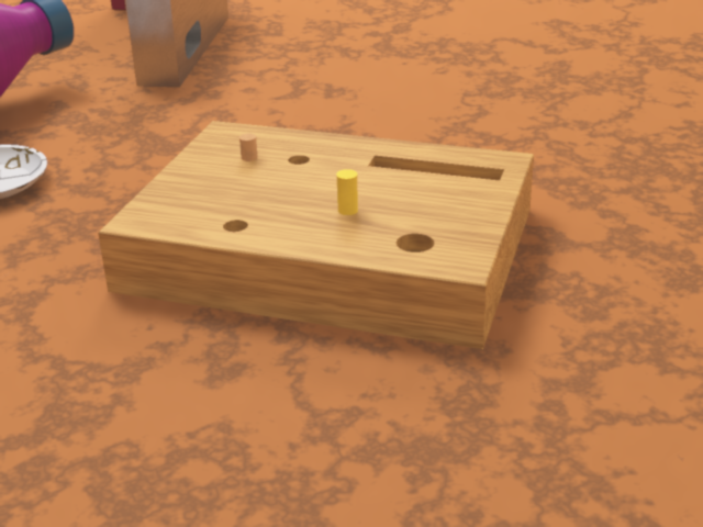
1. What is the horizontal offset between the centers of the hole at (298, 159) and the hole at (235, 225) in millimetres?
58
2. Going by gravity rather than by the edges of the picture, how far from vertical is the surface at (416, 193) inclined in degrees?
90
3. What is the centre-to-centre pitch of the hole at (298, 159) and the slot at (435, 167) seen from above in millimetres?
56
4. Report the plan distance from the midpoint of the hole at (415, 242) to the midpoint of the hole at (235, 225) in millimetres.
66
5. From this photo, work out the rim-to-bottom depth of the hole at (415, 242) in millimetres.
7
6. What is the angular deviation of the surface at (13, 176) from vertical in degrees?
90
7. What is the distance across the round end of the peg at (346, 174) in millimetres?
8
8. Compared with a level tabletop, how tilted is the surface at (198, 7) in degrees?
90
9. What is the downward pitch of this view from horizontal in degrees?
31
